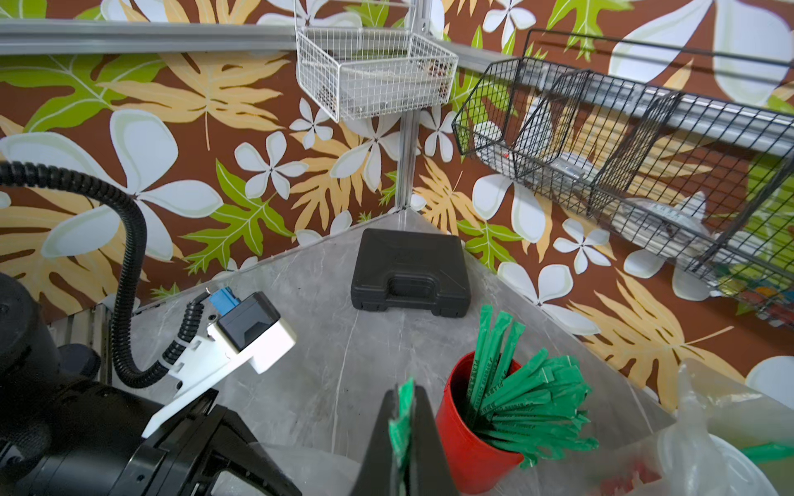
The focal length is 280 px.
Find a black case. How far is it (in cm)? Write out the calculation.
Position in the image: (409, 273)
Opposite edges: (355, 268), (467, 277)
Apparent size = sqrt((467 - 355)**2 + (277 - 268)**2) = 112 px
Physical size ~ 22.6 cm
Depth = focal length * physical size / apparent size = 280 * 22.6 / 112 = 56.5 cm
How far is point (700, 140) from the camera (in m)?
0.326
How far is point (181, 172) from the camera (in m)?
0.501
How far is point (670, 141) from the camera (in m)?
0.365
